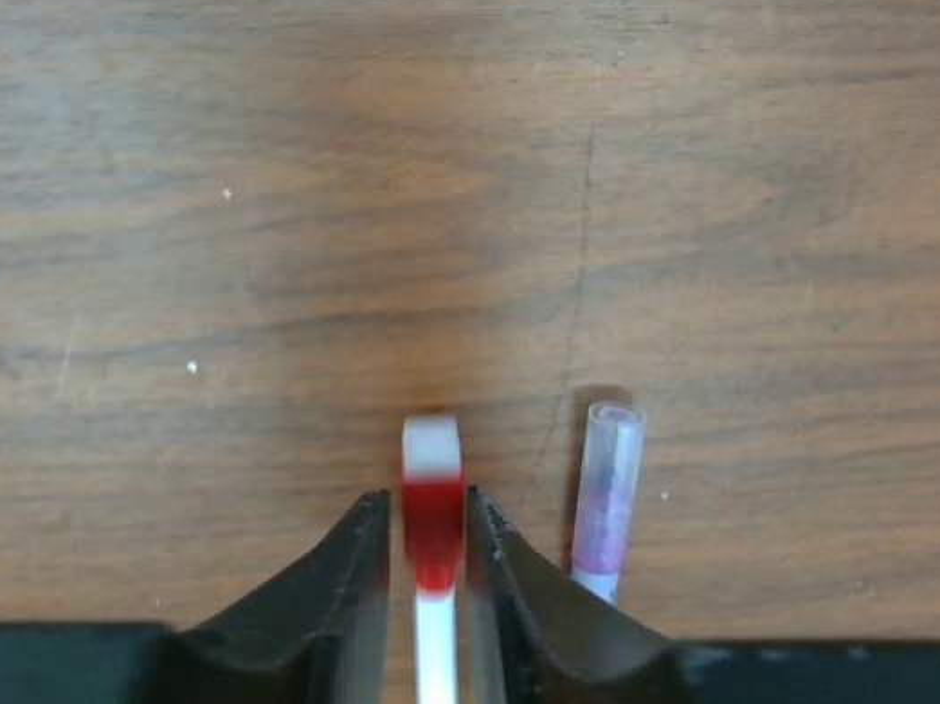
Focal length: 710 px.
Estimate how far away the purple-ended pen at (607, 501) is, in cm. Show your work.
Physical span ~ 1.2 cm
Endpoints: (577, 498), (633, 505)
Apparent span = sqrt((633 - 577)**2 + (505 - 498)**2) = 56 px
Distance = focal length * physical span / apparent span = 710 * 1.2 / 56 = 15.2 cm
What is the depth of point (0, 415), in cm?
15.5
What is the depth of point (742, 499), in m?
0.170
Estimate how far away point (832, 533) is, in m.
0.175
